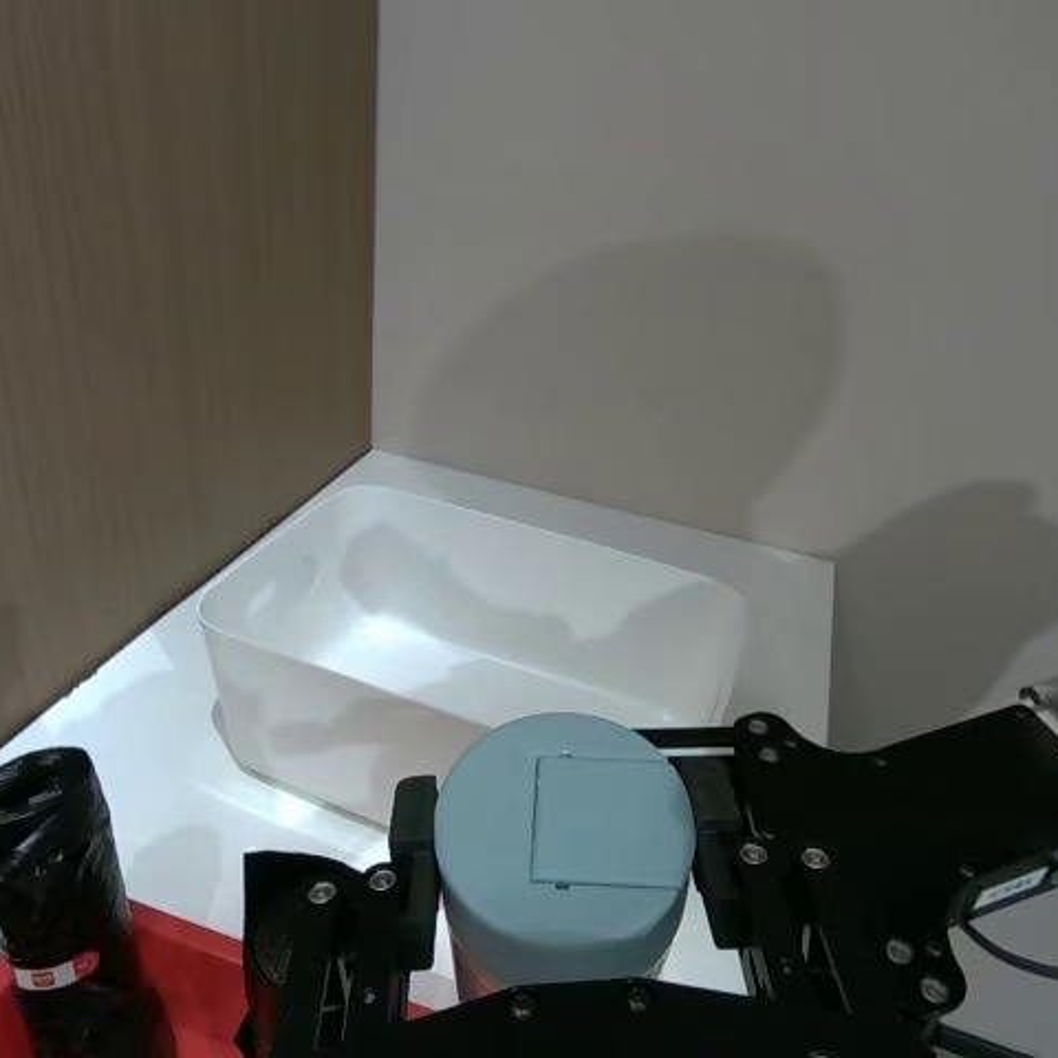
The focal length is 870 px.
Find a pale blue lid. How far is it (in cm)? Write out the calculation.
Position in the image: (563, 821)
Endpoints: (437, 856), (692, 838)
Size in pixels = √((692 − 437)² + (856 − 838)²) = 256 px
True size ≈ 4.9 cm
Depth = focal length × true size / size in pixels = 870 × 4.9 / 256 = 16.7 cm
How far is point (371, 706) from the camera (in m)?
0.459
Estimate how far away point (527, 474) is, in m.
0.901
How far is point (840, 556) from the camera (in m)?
0.829
